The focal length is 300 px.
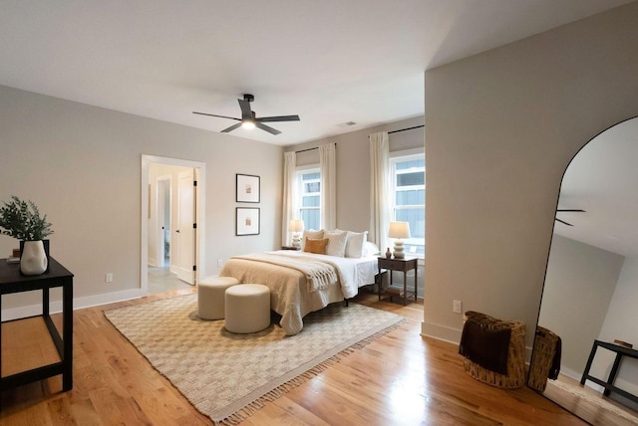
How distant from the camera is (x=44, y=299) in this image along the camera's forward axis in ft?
9.01

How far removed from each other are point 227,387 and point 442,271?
219 centimetres

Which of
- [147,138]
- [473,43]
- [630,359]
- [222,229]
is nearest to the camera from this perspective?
[630,359]

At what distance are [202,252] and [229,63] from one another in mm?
3401

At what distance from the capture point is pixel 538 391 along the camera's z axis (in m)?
2.18

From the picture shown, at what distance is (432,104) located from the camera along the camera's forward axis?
3.11m

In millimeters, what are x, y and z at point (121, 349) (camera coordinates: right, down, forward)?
(-1819, 1260, 2779)

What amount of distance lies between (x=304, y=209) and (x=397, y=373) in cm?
427

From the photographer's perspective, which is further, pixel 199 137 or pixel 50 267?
pixel 199 137

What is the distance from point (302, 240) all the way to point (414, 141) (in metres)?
2.50

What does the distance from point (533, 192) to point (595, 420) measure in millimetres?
1585

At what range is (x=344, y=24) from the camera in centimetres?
236

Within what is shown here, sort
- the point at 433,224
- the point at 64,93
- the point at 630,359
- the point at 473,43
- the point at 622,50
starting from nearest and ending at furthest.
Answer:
the point at 630,359 → the point at 622,50 → the point at 473,43 → the point at 433,224 → the point at 64,93

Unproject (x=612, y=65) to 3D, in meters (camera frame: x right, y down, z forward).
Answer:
(2.12, -1.07, 2.19)

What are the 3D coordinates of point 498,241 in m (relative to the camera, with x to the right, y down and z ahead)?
(1.60, 0.25, 2.70)

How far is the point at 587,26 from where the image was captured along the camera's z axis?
2281mm

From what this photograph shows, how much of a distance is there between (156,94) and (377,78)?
8.80 feet

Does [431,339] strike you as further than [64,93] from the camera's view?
No

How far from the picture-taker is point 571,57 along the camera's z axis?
2.34m

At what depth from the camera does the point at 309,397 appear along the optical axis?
6.84ft

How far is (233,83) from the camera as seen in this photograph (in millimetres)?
3406

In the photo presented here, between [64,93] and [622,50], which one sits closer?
[622,50]

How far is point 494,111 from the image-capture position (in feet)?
8.92
